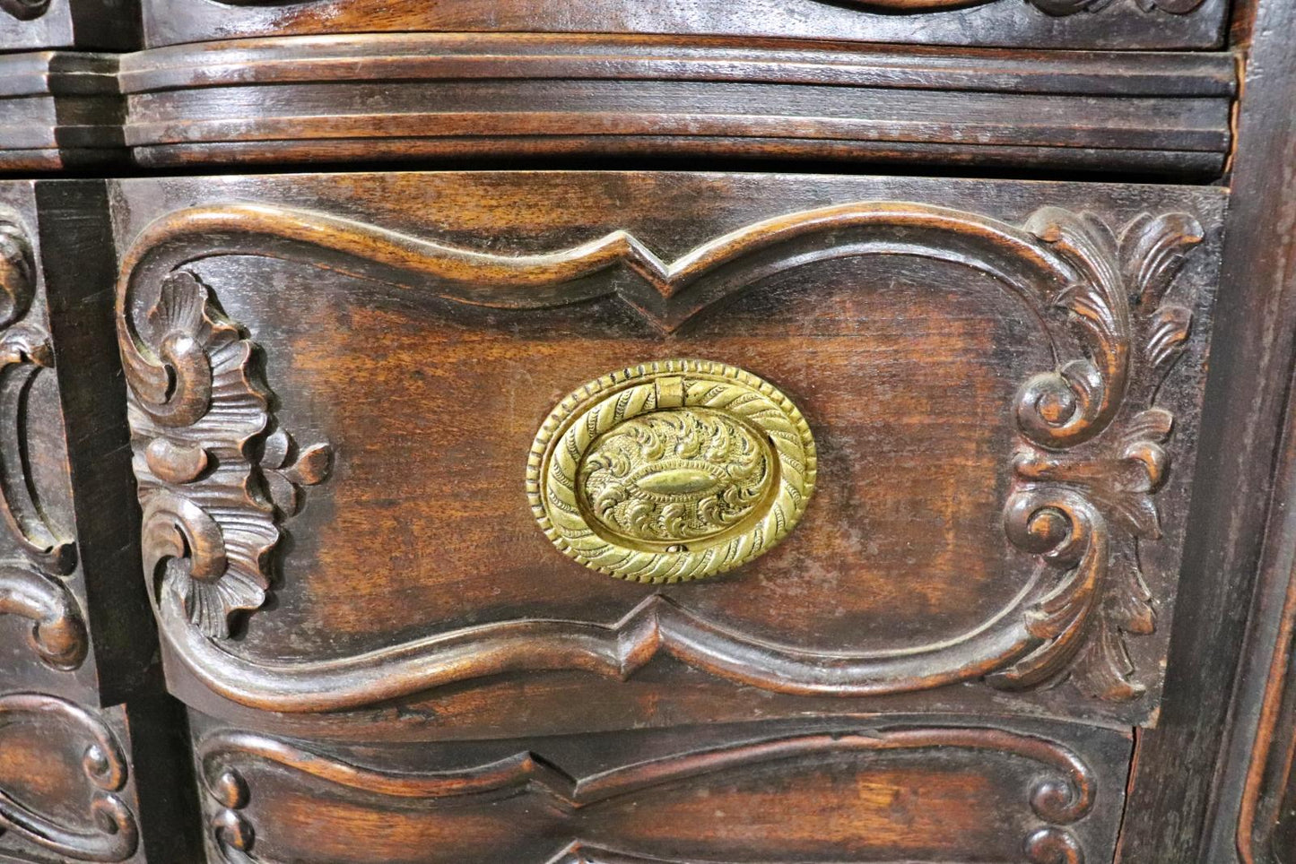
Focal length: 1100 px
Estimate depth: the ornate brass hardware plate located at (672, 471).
Depth: 338 millimetres.

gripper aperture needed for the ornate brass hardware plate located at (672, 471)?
My estimate is 91 millimetres.

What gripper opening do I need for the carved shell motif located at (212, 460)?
Close to 60 millimetres.

